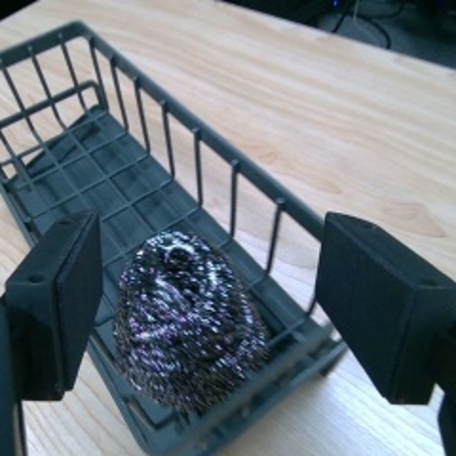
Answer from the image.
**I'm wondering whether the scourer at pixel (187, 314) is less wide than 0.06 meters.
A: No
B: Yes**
B

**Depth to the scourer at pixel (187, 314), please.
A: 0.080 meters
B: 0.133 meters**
B

